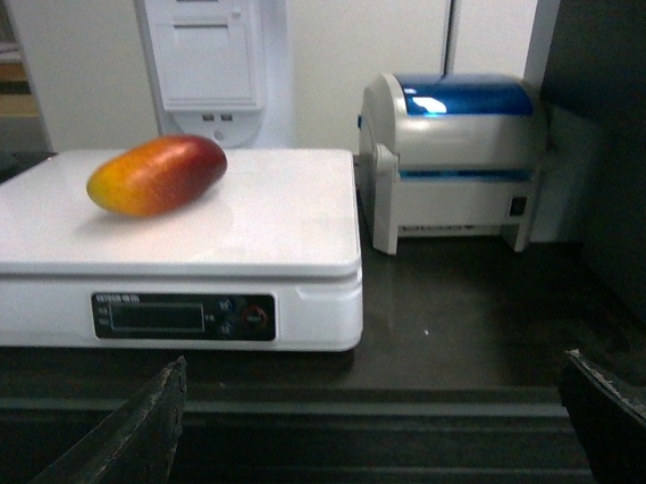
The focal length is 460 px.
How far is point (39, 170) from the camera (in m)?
0.499
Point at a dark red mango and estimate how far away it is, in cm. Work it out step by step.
Pixel: (159, 175)
Endpoints: (99, 206), (220, 147)
Size in pixels = sqrt((220 - 99)^2 + (206 - 147)^2) = 135 px
Actual size ≈ 11.4 cm
Distance from the camera = focal length * actual size / size in pixels = 460 * 11.4 / 135 = 38.8 cm
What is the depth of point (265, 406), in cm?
34.5
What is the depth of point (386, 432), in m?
0.360
